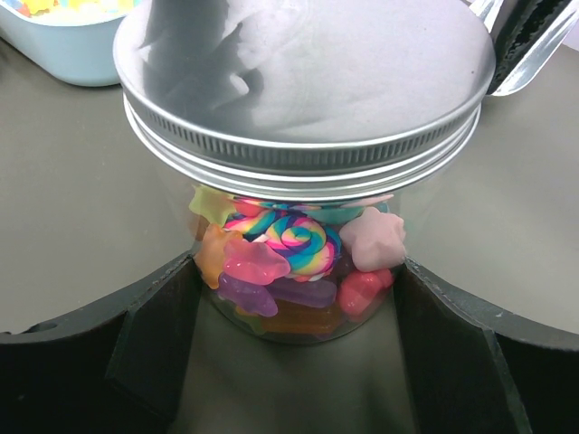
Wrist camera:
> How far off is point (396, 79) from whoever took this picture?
approx. 0.077 meters
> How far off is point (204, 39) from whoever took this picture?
approx. 0.083 meters
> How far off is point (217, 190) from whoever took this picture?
approx. 0.082 meters
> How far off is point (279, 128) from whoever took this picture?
approx. 0.069 meters
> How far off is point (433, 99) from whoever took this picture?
approx. 0.073 meters
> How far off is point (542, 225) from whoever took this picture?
approx. 0.161 meters
